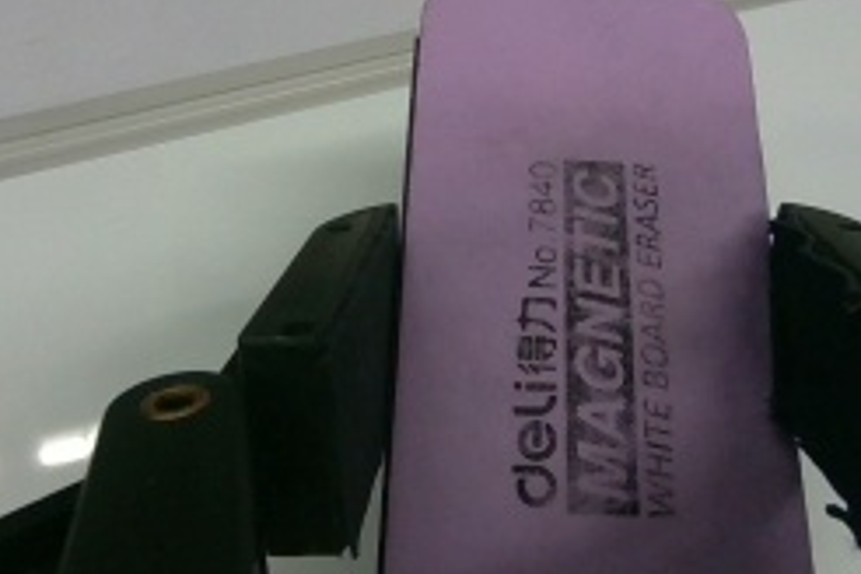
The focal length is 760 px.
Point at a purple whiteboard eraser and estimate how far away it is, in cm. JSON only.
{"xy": [600, 530], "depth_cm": 7.8}
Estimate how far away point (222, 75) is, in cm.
19.6
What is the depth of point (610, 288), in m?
0.09
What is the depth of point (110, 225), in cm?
17.4
